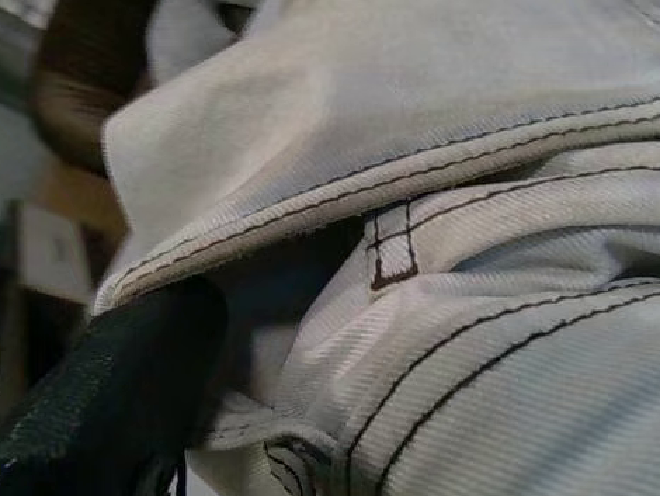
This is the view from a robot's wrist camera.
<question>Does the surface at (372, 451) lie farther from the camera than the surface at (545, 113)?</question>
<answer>no</answer>
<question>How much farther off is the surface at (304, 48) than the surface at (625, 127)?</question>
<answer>around 2.6 cm</answer>
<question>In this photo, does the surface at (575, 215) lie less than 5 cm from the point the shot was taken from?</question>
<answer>no</answer>
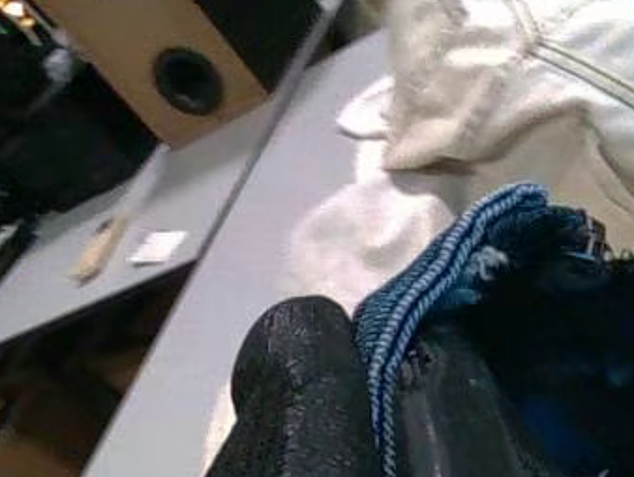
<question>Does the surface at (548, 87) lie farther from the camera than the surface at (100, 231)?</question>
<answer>no</answer>
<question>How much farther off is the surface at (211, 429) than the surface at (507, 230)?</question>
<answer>around 43.0 cm</answer>
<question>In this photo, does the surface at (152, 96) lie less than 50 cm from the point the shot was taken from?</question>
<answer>no</answer>
